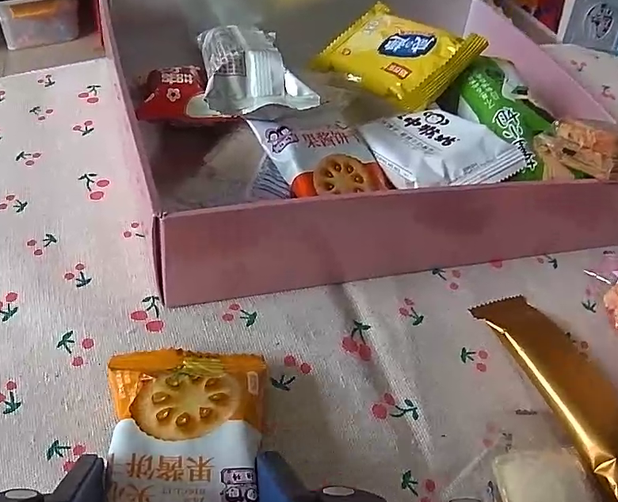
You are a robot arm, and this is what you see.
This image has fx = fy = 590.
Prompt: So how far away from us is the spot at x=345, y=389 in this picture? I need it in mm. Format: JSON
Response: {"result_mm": 195}

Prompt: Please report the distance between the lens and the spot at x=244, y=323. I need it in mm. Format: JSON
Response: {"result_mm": 207}

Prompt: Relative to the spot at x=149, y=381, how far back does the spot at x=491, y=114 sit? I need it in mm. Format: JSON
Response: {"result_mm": 114}

